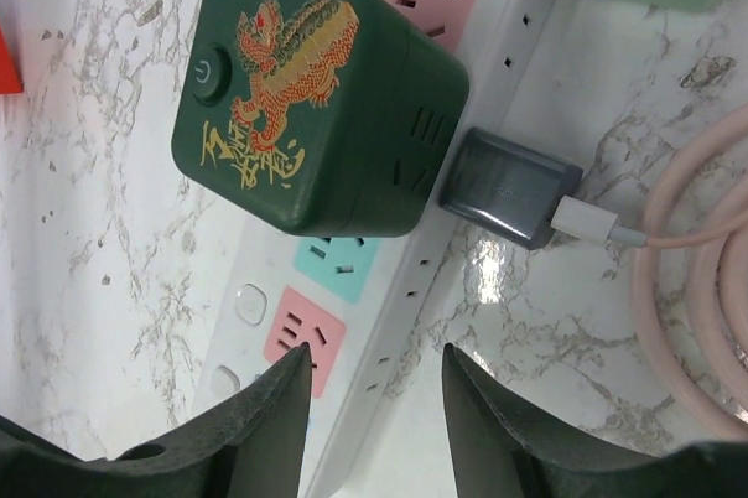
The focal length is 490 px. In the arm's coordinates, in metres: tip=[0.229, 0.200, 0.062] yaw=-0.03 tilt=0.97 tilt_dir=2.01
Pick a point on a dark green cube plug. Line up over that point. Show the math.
Dark green cube plug: pixel (322, 107)
Going straight down, the gripper lands at: (446, 339)
Gap right in the image ≈ 0.014 m (as if seen from straight overhead; perspective puts the point's pixel left of the landing spot)
Gap up in the image ≈ 0.061 m
Image right, in the arm's axes = (cos(yaw), sin(yaw)) = (cos(-0.03), sin(-0.03)) = (1.000, -0.030)
Image up, in the arm's axes = (-sin(yaw), cos(yaw)) = (0.030, 1.000)
Move = gap right * image right + gap up * image up = 0.014 * (1.000, -0.030) + 0.061 * (0.030, 1.000) = (0.016, 0.061) m
Target = tip + move = (0.229, 0.200) + (0.016, 0.061) = (0.245, 0.261) m
Distance to move = sqrt(0.016^2 + 0.061^2) = 0.063 m
Lined up before moving (within 0.02 m)? 0.063 >= 0.02, so no
